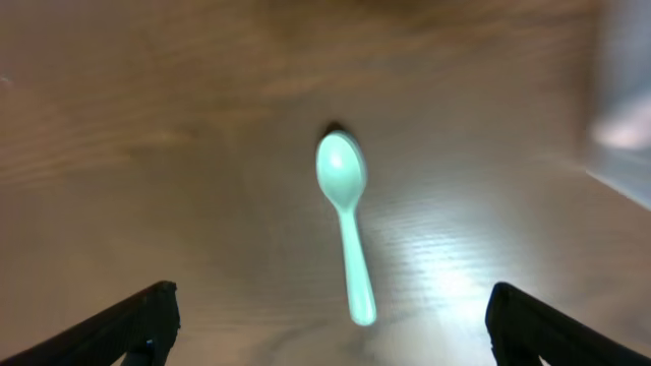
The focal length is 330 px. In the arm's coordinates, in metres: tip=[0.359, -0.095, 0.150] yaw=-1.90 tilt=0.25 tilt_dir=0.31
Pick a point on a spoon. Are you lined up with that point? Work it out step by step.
Spoon: pixel (340, 159)
Where the gripper would land: (357, 178)
Error right in the image ≈ -0.013 m
Error up in the image ≈ 0.014 m
Image right, in the arm's axes = (cos(yaw), sin(yaw)) = (cos(-1.90), sin(-1.90)) = (-0.323, -0.946)
Image up, in the arm's axes = (-sin(yaw), cos(yaw)) = (0.946, -0.323)
Move = error right × image right + error up × image up = -0.013 × (-0.323, -0.946) + 0.014 × (0.946, -0.323) = (0.017, 0.008) m
New position = tip + move = (0.359, -0.095) + (0.017, 0.008) = (0.376, -0.087) m
Distance to move = √(0.017² + 0.008²) = 0.019 m
Lined up (within 0.02 m)? 0.019 < 0.02, so yes
